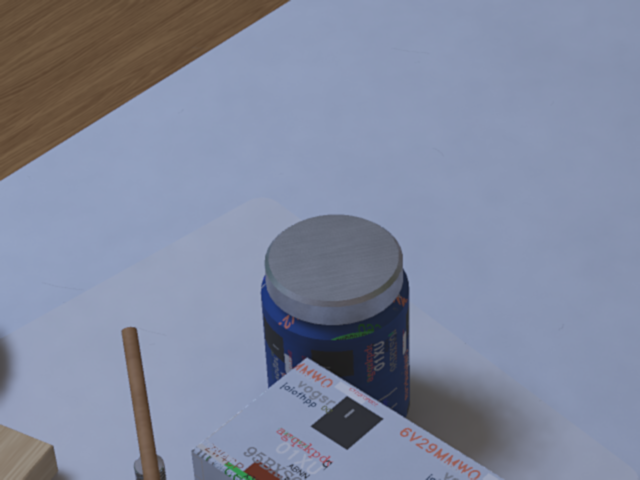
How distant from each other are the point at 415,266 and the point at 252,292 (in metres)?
0.090

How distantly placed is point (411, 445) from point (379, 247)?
0.104m

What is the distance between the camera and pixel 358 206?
103.7cm

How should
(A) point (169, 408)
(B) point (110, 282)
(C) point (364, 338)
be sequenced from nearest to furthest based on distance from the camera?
(C) point (364, 338)
(A) point (169, 408)
(B) point (110, 282)

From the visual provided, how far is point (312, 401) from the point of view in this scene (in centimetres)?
81.9

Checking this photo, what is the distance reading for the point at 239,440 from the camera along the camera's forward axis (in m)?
0.803

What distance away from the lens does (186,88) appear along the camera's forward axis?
1.128 metres

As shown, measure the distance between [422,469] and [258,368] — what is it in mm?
176

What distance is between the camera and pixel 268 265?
85.0 cm

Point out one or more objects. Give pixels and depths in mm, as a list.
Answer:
- jar [339, 305]: 829 mm

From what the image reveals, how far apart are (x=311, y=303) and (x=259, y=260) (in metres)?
0.178

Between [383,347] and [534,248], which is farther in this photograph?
[534,248]

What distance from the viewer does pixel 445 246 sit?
3.310 feet

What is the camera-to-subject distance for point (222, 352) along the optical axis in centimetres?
95.2

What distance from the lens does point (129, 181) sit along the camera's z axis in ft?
3.483

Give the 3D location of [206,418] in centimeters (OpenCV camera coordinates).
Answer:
(-5.7, 8.9, 91.7)

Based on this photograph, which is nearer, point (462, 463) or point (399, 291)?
point (462, 463)

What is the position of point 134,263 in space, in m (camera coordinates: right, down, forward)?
(-0.102, 0.013, 1.008)
